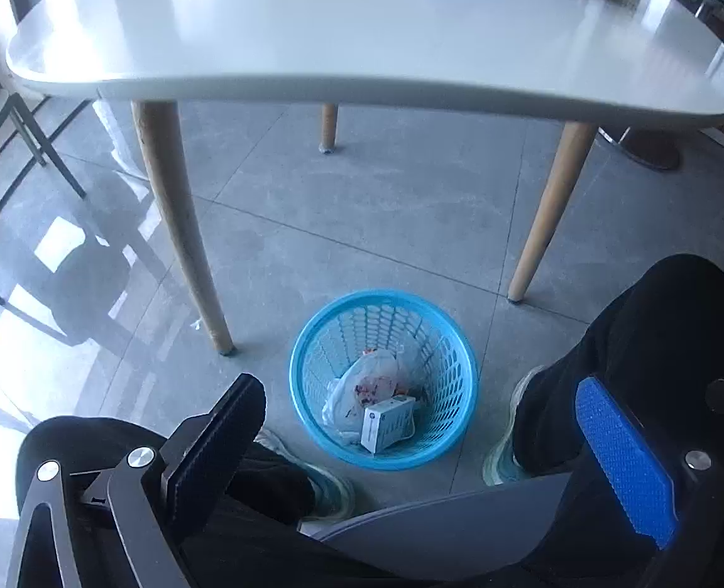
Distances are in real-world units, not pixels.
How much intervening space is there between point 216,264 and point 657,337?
890 millimetres

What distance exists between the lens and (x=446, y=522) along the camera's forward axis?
280 millimetres

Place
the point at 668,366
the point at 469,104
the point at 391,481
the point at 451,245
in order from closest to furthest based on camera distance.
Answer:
the point at 469,104 < the point at 668,366 < the point at 391,481 < the point at 451,245

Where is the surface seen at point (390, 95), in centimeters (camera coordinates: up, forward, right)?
(5.4, 9.5, 0.6)

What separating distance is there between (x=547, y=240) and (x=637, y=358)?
388 millimetres

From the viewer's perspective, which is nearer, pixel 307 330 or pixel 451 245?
pixel 307 330

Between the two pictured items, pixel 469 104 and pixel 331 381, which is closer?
pixel 469 104

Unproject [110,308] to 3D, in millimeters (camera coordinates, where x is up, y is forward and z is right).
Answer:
(-45, 840, -649)

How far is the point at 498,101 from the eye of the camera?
94 mm

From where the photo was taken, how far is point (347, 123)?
1.137 m

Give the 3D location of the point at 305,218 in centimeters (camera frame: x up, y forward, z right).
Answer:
(19.0, 96.5, -14.6)

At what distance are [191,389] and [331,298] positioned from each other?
14.84 inches

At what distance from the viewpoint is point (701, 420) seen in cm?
21.0

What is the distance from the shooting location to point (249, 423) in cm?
10.1

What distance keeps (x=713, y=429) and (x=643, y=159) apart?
4.418 ft

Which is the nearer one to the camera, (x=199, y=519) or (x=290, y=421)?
(x=199, y=519)

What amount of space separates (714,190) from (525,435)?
4.990 feet

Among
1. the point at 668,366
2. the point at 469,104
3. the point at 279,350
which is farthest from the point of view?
the point at 279,350

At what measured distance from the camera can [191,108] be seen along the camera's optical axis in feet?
3.890

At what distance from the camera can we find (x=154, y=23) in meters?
0.106

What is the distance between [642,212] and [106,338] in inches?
64.06

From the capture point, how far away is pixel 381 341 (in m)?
0.717

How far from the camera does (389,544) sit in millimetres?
271
